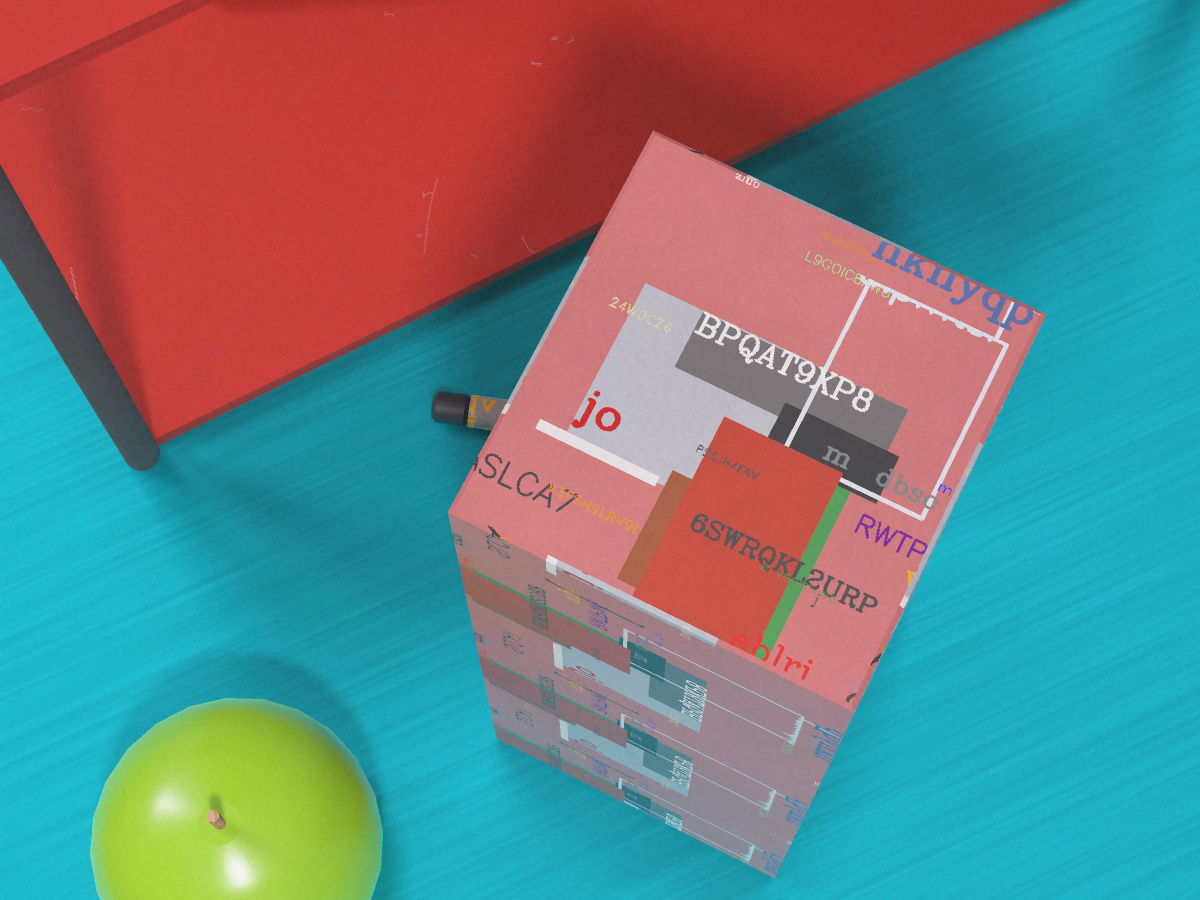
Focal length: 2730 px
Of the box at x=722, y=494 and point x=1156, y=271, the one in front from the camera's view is the box at x=722, y=494.
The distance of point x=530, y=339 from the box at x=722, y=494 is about 221 millimetres.
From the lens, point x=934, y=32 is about 647 millimetres away.
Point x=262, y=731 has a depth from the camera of 557 millimetres.
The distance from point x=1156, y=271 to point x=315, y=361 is 196 millimetres.
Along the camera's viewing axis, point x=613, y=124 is 641 millimetres out.
